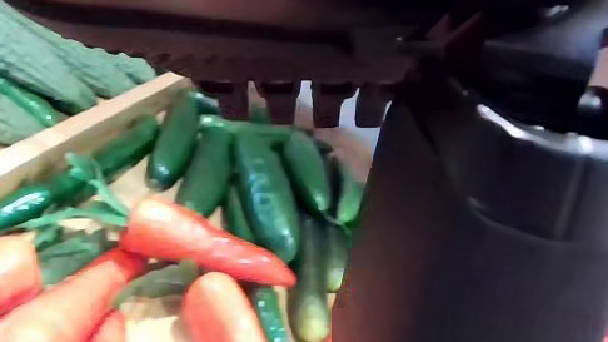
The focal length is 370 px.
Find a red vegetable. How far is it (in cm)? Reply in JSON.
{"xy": [164, 231], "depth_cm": 26.4}
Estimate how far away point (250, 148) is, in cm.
40.3
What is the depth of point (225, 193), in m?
0.369
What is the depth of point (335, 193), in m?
0.448
